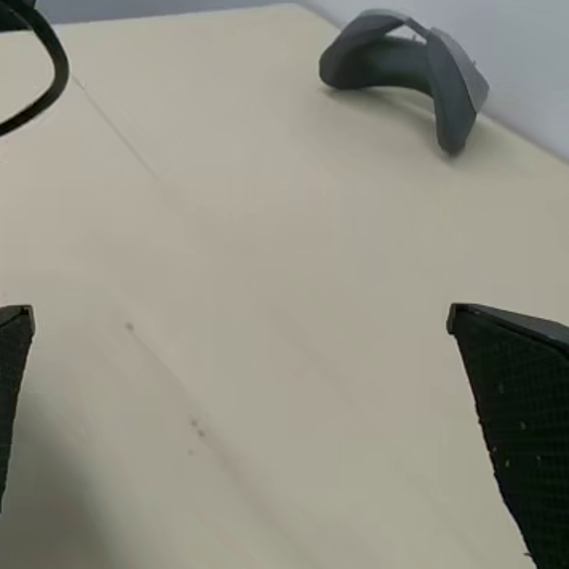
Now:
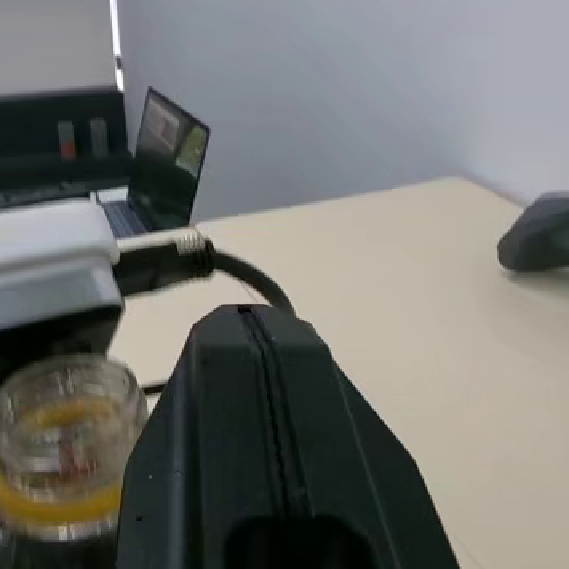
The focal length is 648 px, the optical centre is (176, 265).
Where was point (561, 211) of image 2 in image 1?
[375, 28]
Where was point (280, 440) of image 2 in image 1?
on the gripper
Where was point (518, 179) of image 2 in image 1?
[347, 7]
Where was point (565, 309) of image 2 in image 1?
[368, 121]
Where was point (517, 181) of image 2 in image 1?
[346, 8]
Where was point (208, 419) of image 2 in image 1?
on the gripper
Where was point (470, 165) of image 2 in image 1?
out of view
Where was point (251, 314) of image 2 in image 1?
on the gripper
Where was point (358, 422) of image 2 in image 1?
on the gripper
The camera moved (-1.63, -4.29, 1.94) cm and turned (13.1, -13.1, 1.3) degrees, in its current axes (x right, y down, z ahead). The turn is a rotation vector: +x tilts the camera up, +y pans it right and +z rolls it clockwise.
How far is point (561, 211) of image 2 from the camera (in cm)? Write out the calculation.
Match in image 1: (375, 28)
Lens distortion: small
Corrected for the turn = (375, 28) rotated by (-13.1, 13.1, -1.3) degrees = (531, 165)
Parallax in y = 165 - 211 = -46 px
Pixels from centre = 165 - 265 = -100 px
Depth = (focal length × move down - pixels from centre × move ahead) / parallax = (648 × (-4.29) - (-100) × 1.94) / (-46) = (-2779.92 - (-194)) / (-46) = -2585.92 / (-46) = 56.2 cm
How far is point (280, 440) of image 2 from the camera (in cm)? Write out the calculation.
Match in image 1: it moves with the camera, so can't triangulate
Depth by eye ≈ 6.5 cm
